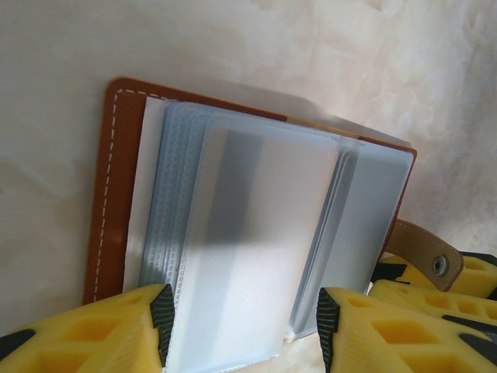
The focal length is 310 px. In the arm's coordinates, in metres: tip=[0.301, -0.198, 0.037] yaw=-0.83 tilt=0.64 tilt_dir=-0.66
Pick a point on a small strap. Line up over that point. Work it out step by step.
Small strap: pixel (411, 242)
Where the gripper would land: (223, 279)
Error right in the picture ≈ 0.114 m
Error up in the picture ≈ -0.020 m (as if seen from straight overhead; perspective puts the point's pixel above the landing spot)
Picture right, in the arm's axes = (cos(yaw), sin(yaw)) = (cos(-0.83), sin(-0.83)) = (0.675, -0.738)
Picture up, in the arm's axes = (-sin(yaw), cos(yaw)) = (0.738, 0.675)
Move = error right × picture right + error up × picture up = 0.114 × (0.675, -0.738) + (-0.020) × (0.738, 0.675) = (0.062, -0.098) m
Target = tip + move = (0.301, -0.198) + (0.062, -0.098) = (0.363, -0.296) m
Distance to move = √(0.062² + (-0.098)²) = 0.116 m
Lined up already (within 0.02 m)? 0.116 ≥ 0.02, so no
